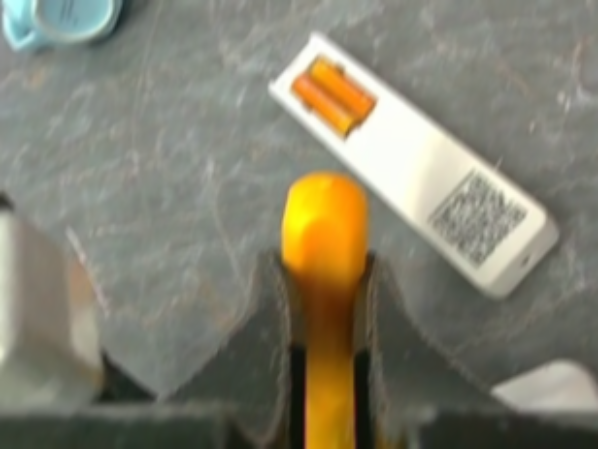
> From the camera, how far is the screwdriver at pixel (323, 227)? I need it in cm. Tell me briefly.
Maybe 12.6 centimetres.
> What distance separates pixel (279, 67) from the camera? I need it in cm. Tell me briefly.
The depth is 35.8 centimetres.
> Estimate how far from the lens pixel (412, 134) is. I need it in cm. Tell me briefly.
Pixel (412, 134) sits about 27.6 centimetres away.
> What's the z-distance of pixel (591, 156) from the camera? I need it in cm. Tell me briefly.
Around 25.4 centimetres.
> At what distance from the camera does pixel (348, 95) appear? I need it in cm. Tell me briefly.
Looks like 30.1 centimetres.
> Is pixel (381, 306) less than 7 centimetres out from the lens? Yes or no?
no
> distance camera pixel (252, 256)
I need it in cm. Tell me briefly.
About 32.7 centimetres.
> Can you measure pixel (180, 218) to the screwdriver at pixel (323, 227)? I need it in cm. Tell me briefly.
approx 24.3 centimetres
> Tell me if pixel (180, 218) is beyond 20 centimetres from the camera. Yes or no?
yes
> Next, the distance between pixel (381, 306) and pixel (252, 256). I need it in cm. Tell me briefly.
They're about 21.0 centimetres apart.
